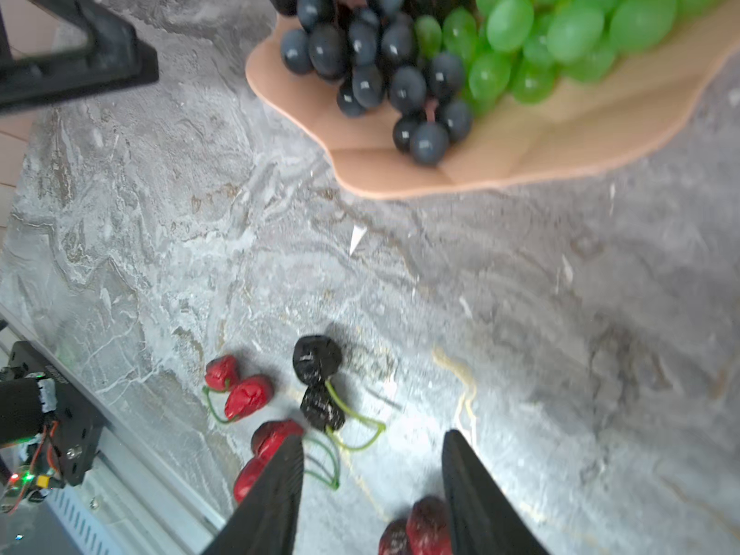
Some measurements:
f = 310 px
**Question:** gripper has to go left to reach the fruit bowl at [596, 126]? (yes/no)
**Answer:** No.

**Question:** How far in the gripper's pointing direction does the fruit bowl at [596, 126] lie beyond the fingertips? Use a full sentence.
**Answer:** The remaining forward travel before the fingers are even with the fruit bowl at [596, 126] is 7.0 centimeters.

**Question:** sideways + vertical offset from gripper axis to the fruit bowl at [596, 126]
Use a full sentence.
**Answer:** To line the gripper up with the fruit bowl at [596, 126] in its own frame, it should move 9.0 centimeters right and 8.1 centimeters up.

